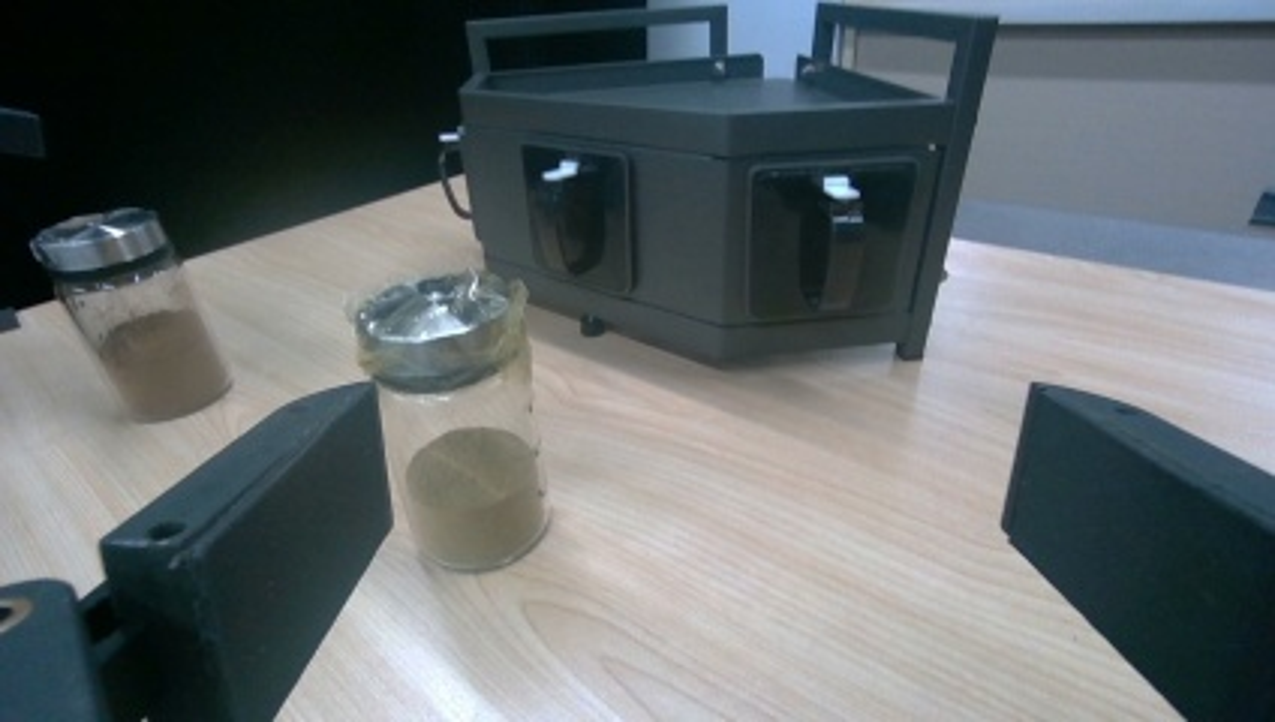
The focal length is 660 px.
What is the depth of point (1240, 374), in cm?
38.4
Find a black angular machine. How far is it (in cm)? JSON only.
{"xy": [714, 203], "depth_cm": 34.8}
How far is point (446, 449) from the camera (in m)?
0.248
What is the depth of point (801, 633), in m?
0.248
